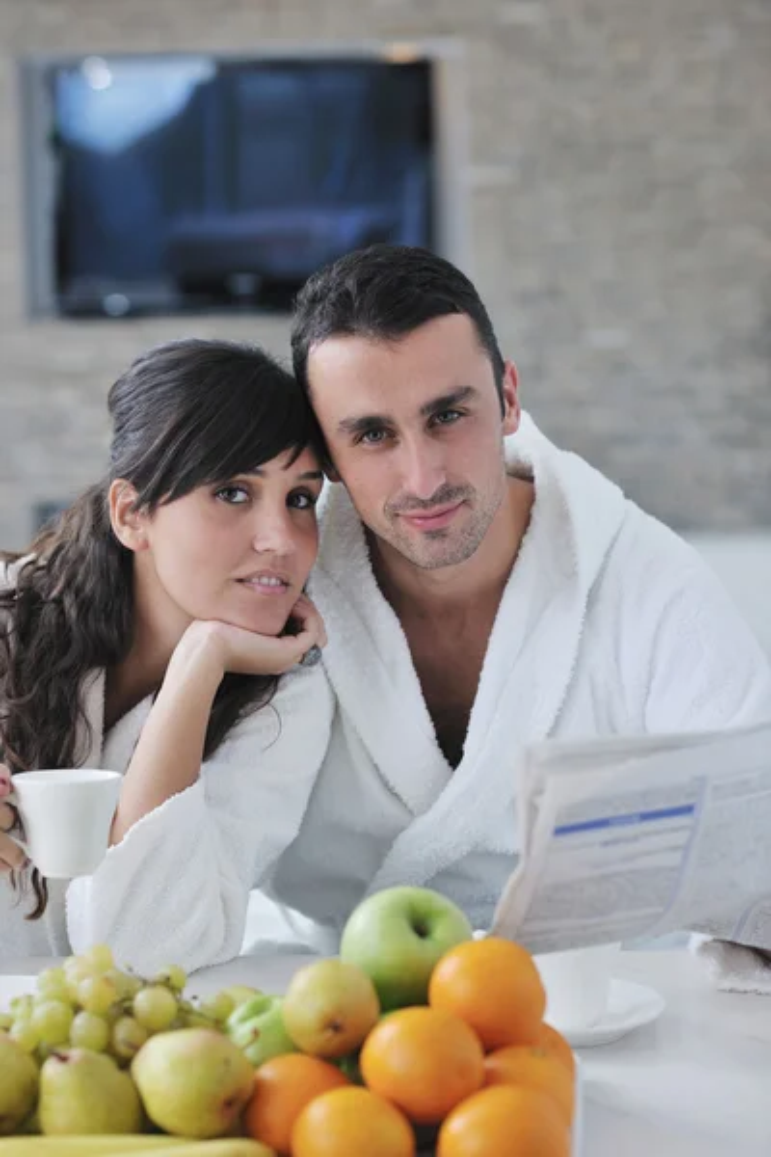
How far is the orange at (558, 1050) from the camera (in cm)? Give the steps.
Opposite edges: (543, 1022), (573, 1078)
Real size ≈ 3.5 cm
Size in pixels = √((573 - 543)² + (1078 - 1022)²) = 64 px
Focal length ≈ 2980 px
Distance from the camera = focal length · real size / size in pixels = 2980 · 3.5 / 64 = 163.0 cm
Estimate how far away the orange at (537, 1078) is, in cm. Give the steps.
Opposite edges: (485, 1059), (575, 1102)
Real size ≈ 5.3 cm
Size in pixels = √((575 - 485)² + (1102 - 1059)²) = 100 px
Distance from the camera = focal length · real size / size in pixels = 2980 · 5.3 / 100 = 157.9 cm
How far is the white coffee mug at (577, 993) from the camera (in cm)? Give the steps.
Opposite edges: (577, 949), (577, 1029)
Real size ≈ 5.1 cm
Size in pixels = 1029 - 949 = 80 px
Distance from the camera = focal length · real size / size in pixels = 2980 · 5.1 / 80 = 190.0 cm
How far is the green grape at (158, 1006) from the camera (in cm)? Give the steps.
Opposite edges: (155, 984), (155, 1033)
Real size ≈ 2.7 cm
Size in pixels = 1033 - 984 = 49 px
Distance from the camera = focal length · real size / size in pixels = 2980 · 2.7 / 49 = 164.2 cm
